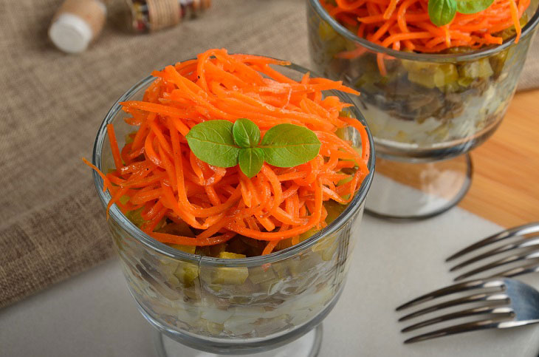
The camera is separated from the shredded carrot at <229, 188> by 0.307 m.
The vector from the basil sprig at <250, 144> to the shredded carrot at <229, 188> has a length of 0.016 m.
The physical width of the glass rim at <211, 259> comes out to 0.083 m.
